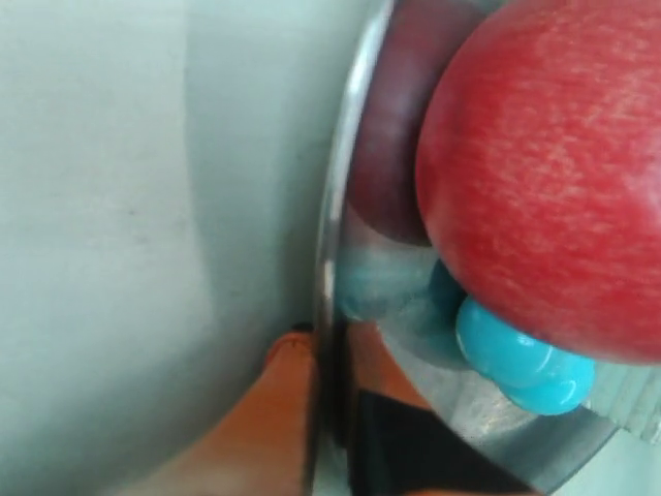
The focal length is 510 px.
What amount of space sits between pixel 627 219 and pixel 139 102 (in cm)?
8.5

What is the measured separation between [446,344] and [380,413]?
2.56 inches

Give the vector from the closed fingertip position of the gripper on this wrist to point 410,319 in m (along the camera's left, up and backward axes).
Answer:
(-0.019, 0.007, -0.012)

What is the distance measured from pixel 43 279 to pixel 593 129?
9.4 centimetres

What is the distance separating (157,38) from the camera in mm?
92

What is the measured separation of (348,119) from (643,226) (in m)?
0.05

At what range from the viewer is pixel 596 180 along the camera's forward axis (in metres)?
0.08

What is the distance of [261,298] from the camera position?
0.369 ft

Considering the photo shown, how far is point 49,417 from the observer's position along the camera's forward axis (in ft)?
0.29

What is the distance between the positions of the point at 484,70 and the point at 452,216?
1.11 inches

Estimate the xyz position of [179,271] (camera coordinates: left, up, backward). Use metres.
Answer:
(0.029, -0.009, -0.098)

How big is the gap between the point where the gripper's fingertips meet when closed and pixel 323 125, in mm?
56

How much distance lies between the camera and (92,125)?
0.09 m

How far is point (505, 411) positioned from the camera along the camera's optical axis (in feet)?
0.54

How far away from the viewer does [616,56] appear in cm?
8.4

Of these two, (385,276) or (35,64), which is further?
(385,276)

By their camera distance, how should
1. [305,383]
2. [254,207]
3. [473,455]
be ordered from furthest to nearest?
[254,207], [305,383], [473,455]

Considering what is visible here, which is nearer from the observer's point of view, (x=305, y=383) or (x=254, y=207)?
(x=305, y=383)

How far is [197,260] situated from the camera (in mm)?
101

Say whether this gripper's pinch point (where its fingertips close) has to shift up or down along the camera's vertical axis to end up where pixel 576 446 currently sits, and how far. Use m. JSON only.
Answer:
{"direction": "down", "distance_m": 0.049}

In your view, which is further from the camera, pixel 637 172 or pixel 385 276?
pixel 385 276

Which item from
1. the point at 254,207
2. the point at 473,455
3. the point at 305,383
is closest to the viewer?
the point at 473,455

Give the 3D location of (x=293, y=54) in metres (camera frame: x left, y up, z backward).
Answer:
(0.008, 0.038, -0.114)

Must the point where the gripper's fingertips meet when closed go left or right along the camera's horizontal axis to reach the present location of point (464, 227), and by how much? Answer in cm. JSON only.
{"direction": "right", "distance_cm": 2.5}

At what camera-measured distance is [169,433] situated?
0.330 ft

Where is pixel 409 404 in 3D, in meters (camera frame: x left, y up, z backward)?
(-0.013, -0.029, -0.082)
